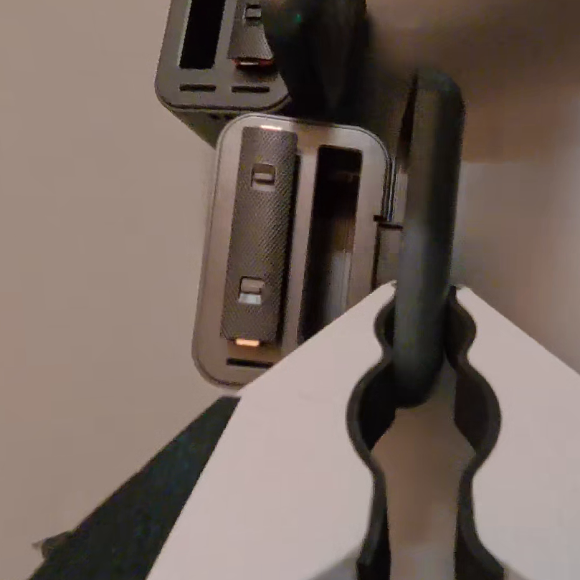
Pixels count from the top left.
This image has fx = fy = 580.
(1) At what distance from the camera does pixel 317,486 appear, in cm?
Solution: 7.9 cm
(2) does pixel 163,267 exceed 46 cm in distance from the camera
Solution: no
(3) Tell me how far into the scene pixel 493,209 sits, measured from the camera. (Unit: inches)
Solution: 7.8 in
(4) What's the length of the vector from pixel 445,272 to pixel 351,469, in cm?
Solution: 5.5 cm
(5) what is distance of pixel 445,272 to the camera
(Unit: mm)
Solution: 120 mm
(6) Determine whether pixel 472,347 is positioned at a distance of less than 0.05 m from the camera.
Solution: no
